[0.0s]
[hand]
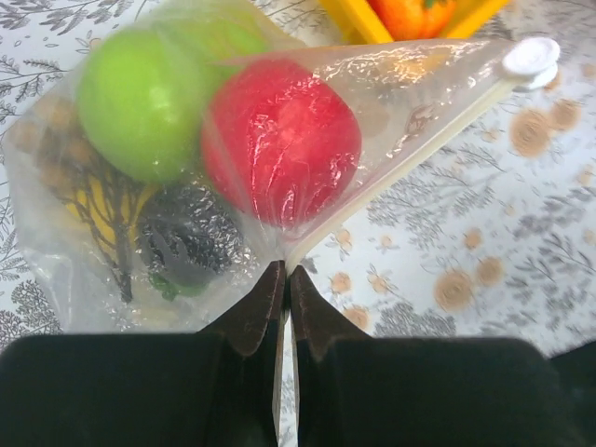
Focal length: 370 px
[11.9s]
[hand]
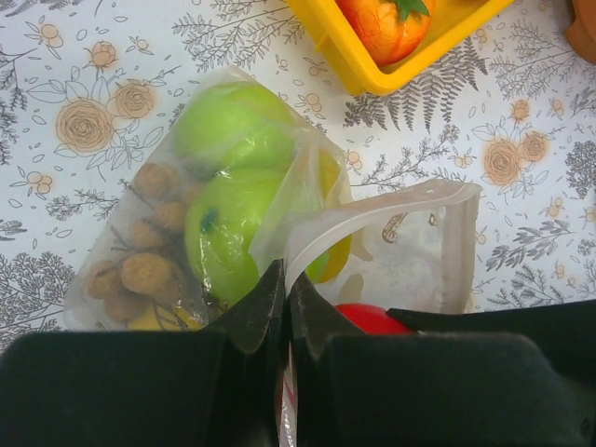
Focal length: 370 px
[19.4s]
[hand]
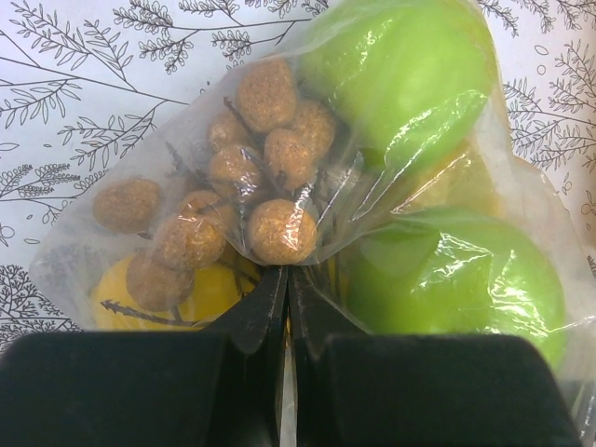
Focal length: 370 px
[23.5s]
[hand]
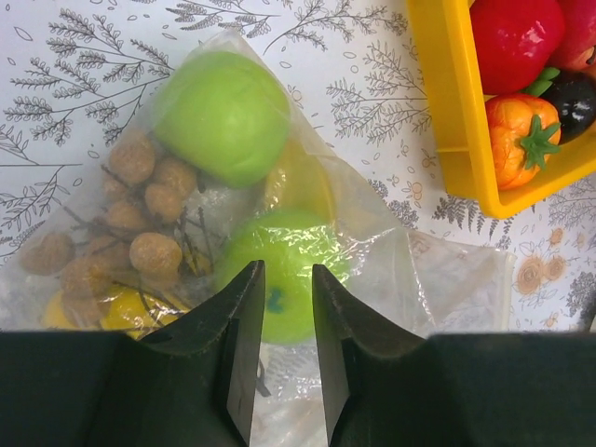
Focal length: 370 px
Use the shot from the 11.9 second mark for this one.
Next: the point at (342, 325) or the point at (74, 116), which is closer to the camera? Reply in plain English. The point at (342, 325) is closer.
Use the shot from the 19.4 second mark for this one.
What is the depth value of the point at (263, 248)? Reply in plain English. The point at (263, 248) sits about 11.7 centimetres away.
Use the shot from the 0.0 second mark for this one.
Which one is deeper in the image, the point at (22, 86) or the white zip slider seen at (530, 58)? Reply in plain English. The point at (22, 86) is further away.
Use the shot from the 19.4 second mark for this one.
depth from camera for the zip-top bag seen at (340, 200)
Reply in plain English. It's about 12.8 centimetres away.
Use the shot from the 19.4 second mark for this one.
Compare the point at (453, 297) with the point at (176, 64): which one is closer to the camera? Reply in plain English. The point at (453, 297).
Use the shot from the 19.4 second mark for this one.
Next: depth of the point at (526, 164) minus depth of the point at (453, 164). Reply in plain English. Around 8.7 centimetres deeper.
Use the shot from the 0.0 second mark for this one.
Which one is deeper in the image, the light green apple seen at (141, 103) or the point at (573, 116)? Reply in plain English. the point at (573, 116)
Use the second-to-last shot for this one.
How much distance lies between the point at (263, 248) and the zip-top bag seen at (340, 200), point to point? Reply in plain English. Close to 3.3 centimetres.
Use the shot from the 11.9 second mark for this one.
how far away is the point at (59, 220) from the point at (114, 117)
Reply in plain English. I get 8.7 centimetres.
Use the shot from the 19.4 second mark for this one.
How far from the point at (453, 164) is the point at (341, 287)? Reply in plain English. Straight line: 6.9 centimetres.
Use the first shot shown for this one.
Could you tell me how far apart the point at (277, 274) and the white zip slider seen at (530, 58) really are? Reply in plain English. Around 10.7 centimetres, point to point.
